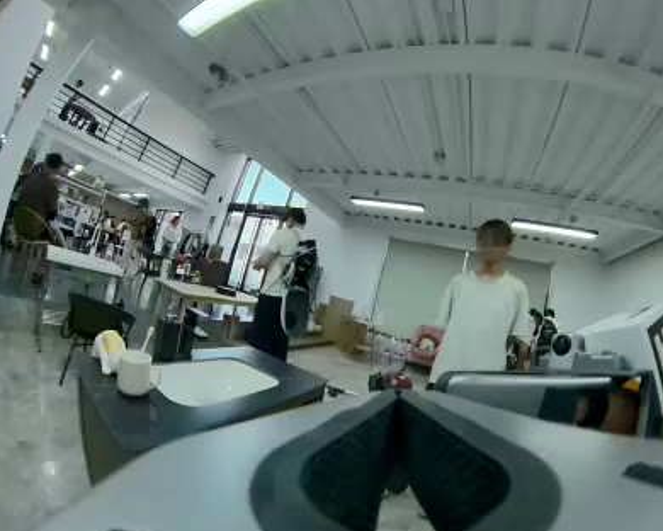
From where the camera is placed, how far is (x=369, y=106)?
7.005 ft

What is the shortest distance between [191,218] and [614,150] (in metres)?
8.646

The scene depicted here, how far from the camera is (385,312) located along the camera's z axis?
15.617ft

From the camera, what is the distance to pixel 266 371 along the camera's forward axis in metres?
0.981

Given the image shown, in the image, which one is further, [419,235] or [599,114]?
[419,235]

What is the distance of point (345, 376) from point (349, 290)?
84.48 inches

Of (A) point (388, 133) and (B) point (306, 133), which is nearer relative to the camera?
(A) point (388, 133)

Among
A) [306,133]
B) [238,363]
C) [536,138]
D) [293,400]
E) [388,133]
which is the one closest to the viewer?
[293,400]

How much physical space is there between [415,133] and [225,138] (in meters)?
2.230

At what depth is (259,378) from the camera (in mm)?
903

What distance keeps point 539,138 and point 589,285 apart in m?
3.273

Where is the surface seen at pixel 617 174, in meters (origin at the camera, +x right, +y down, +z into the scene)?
(2.685, -0.936, 1.435)

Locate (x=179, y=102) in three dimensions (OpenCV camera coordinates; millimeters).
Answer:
(-1703, -1697, 2428)

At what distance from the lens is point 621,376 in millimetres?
86

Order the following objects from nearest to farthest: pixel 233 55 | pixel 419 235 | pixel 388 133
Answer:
1. pixel 233 55
2. pixel 388 133
3. pixel 419 235

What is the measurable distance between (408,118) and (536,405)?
2545 mm

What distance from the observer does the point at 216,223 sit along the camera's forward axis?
21.514ft

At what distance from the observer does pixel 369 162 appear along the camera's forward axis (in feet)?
10.280

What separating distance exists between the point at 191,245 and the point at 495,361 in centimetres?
736.3

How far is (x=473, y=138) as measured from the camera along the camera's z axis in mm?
2018

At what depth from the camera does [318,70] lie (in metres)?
1.747

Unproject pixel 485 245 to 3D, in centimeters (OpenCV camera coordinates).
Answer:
(74.6, -10.0, 110.3)

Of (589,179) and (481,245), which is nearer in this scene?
(481,245)
